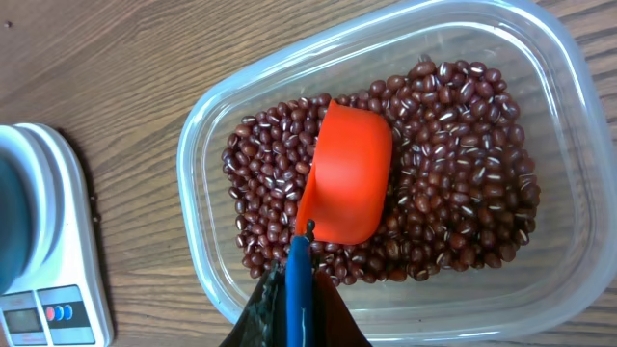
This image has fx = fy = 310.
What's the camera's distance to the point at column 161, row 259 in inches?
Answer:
10.1 inches
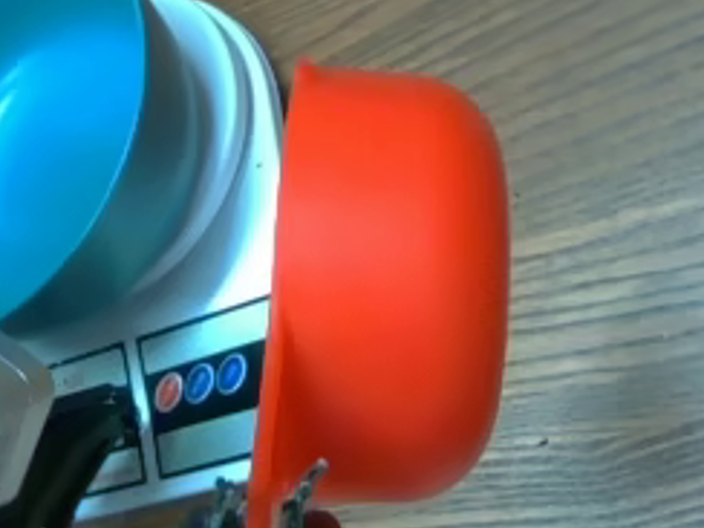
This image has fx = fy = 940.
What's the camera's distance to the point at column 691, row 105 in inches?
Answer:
12.8 inches
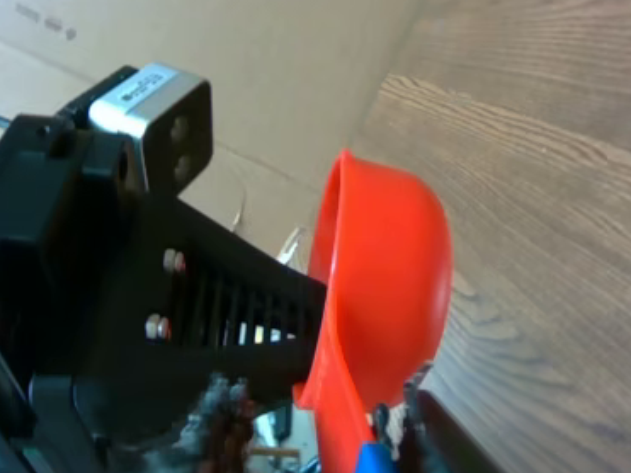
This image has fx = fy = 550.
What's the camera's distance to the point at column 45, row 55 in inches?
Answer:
28.6 inches
